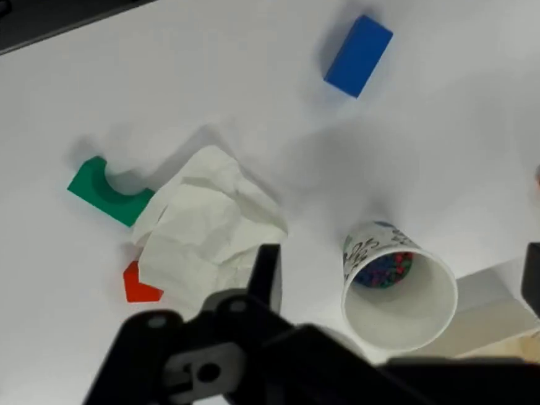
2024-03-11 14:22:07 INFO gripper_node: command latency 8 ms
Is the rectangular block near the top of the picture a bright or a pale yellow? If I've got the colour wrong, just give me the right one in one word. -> Blue
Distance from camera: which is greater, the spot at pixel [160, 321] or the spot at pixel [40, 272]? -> spot at pixel [40, 272]
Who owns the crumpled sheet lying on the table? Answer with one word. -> Unknown
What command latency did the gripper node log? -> The gripper node logged a command latency of 8 ms.
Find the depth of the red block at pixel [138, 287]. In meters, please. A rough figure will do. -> 0.43
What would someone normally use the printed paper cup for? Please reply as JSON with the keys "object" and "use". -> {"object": "paper cup", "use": "holding a drink"}
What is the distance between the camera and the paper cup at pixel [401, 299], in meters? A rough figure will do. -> 0.40
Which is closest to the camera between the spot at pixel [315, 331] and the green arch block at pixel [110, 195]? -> spot at pixel [315, 331]
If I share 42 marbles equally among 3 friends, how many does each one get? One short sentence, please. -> Each friend gets 14 marbles.
